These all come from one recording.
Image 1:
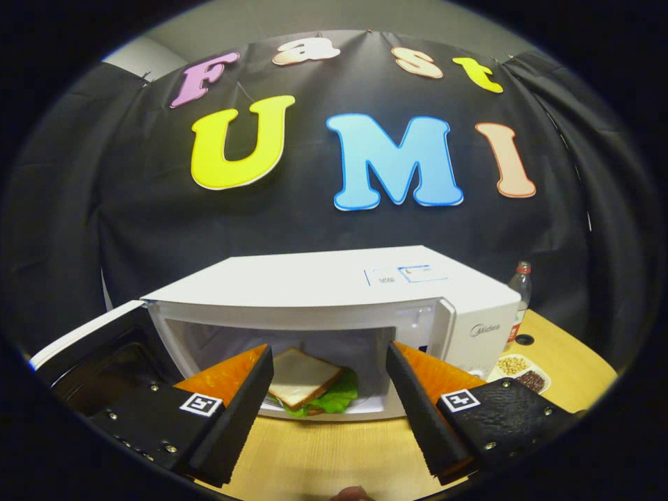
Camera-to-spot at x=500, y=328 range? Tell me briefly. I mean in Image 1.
Depth: 15.4cm.
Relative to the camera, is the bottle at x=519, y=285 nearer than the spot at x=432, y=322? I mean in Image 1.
no
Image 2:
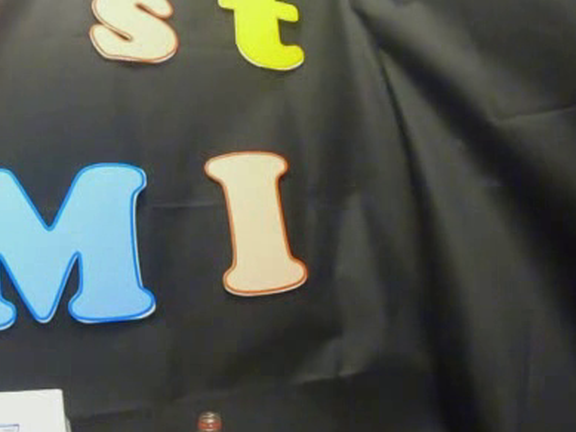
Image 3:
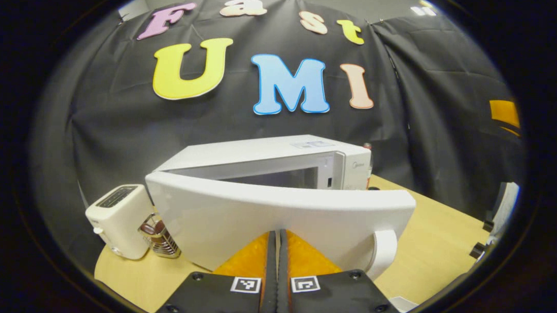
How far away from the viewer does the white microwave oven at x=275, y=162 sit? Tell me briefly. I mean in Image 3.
Looks like 28.7cm.
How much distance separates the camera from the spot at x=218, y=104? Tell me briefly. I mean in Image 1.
Maybe 48.4cm.
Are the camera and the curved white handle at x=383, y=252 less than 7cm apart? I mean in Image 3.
no
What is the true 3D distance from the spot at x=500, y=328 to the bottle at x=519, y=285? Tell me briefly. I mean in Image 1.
It comes to 29.0cm.
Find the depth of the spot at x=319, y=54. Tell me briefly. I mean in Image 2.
Somewhere near 105.0cm.
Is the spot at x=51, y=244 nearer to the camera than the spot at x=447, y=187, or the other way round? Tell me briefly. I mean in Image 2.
The closer one is the spot at x=51, y=244.
